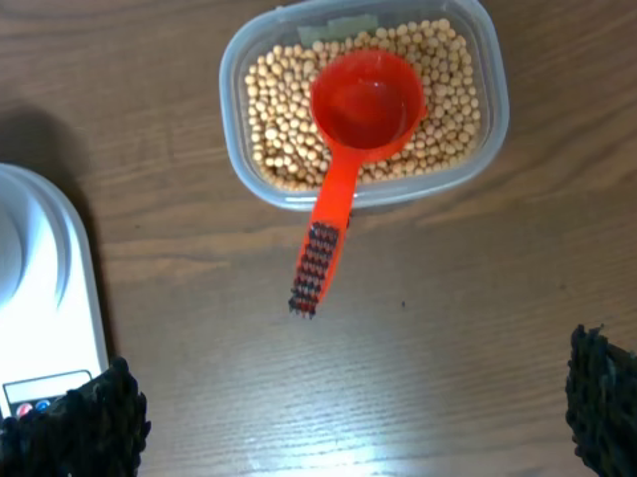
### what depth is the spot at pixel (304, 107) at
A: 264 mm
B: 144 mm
A

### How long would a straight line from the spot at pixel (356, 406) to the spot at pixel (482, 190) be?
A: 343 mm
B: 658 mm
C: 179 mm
C

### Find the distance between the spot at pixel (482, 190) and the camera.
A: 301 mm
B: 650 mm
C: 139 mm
A

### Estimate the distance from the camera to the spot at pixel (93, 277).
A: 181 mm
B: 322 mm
B

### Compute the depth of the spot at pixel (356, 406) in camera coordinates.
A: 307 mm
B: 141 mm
A

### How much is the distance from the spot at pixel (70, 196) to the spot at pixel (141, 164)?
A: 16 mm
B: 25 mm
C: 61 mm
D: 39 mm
C

